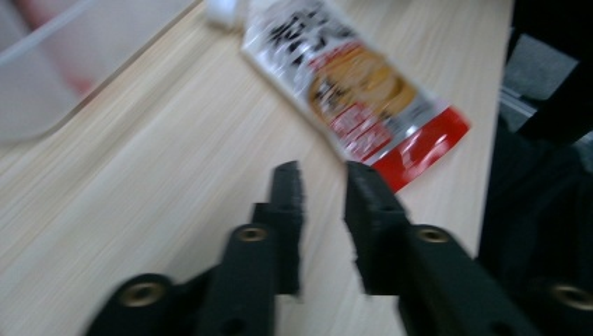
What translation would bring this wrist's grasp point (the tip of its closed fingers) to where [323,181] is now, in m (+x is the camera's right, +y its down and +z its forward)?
(0.005, 0.001, 0.051)

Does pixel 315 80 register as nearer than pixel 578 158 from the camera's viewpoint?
Yes

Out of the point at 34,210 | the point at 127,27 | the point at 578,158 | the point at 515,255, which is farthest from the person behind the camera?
the point at 578,158

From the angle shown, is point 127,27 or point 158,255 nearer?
point 158,255

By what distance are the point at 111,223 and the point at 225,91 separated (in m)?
0.092

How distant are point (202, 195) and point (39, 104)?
7.8 cm

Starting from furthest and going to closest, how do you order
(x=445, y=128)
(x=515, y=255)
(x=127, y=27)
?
(x=515, y=255), (x=445, y=128), (x=127, y=27)

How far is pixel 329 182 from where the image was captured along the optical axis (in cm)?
16.4

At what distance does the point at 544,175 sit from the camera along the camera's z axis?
0.268 meters

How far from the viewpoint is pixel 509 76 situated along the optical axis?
1.444m

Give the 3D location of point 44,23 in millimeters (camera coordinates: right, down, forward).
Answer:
(-102, -59, 123)

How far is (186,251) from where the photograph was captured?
13.4 cm

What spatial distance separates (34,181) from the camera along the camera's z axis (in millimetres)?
135

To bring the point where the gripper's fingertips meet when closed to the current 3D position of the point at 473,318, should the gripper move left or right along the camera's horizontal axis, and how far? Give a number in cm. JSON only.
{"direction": "right", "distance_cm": 1.8}

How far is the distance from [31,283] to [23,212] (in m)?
0.031

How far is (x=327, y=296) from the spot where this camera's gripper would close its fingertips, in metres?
0.057

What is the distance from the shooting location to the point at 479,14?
27.4cm

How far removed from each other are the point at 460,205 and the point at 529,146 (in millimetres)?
189

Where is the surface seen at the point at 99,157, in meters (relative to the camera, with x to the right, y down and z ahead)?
(-0.095, -0.005, 0.146)

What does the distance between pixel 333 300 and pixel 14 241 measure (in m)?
0.136

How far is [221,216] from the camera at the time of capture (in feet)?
0.473

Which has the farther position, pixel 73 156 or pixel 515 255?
pixel 515 255

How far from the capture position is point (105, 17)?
13.6 centimetres

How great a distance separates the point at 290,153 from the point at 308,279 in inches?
2.62

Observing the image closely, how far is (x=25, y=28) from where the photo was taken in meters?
0.113

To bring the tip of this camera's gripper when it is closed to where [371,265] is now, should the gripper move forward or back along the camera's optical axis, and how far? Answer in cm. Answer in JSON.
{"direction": "back", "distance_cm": 3.6}

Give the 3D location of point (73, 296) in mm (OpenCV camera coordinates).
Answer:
(-87, 51, 118)
